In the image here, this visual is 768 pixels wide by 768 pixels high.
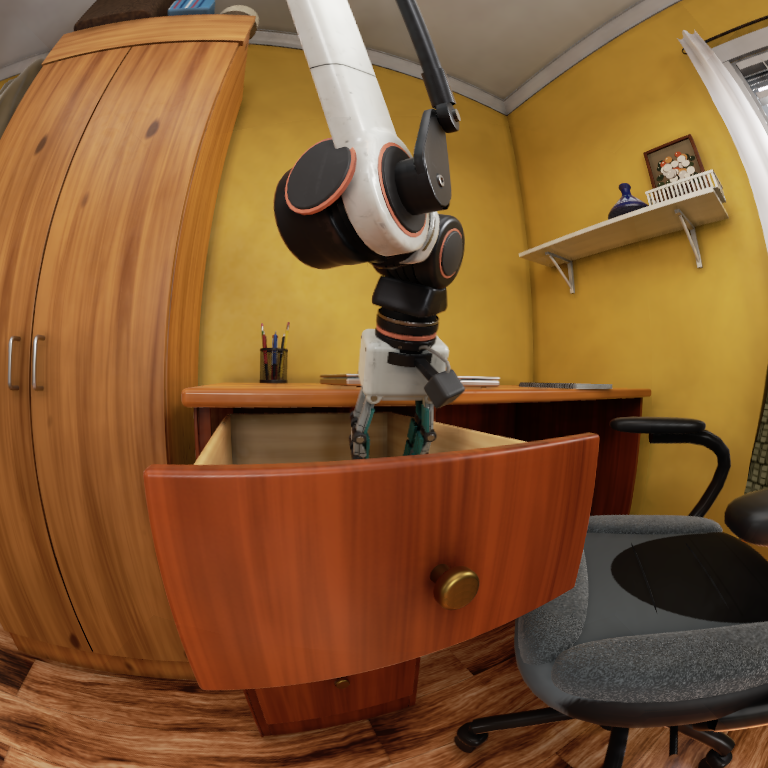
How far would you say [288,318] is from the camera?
3.452 ft

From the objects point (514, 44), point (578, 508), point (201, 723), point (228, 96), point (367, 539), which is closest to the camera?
point (367, 539)

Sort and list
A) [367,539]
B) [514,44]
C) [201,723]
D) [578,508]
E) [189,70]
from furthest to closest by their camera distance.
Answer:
[514,44]
[189,70]
[201,723]
[578,508]
[367,539]

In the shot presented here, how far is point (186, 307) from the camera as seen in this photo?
71.0cm

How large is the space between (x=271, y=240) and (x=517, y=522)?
3.587ft

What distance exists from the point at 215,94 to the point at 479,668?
1.608m

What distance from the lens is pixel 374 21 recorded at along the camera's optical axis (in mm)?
893

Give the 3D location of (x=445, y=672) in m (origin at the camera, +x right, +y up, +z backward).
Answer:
(0.164, -0.767, -0.671)

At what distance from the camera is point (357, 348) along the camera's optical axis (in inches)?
44.96

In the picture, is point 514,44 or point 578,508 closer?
point 578,508

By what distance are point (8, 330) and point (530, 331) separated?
5.900 feet

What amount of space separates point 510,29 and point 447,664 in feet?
7.854

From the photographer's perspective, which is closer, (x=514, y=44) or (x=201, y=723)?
(x=201, y=723)

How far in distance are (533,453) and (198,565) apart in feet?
0.708

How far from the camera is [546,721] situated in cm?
36.4

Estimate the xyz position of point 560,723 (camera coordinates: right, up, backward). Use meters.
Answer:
(0.402, -0.773, -0.422)

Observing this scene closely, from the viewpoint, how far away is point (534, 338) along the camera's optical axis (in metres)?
1.445

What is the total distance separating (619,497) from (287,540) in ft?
3.673

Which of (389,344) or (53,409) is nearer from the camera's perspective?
(389,344)

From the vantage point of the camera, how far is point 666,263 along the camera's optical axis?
0.816 m

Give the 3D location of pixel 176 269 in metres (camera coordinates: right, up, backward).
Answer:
(-0.415, 0.229, -0.570)

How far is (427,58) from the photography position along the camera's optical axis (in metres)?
0.164

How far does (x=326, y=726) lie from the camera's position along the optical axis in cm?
47.6
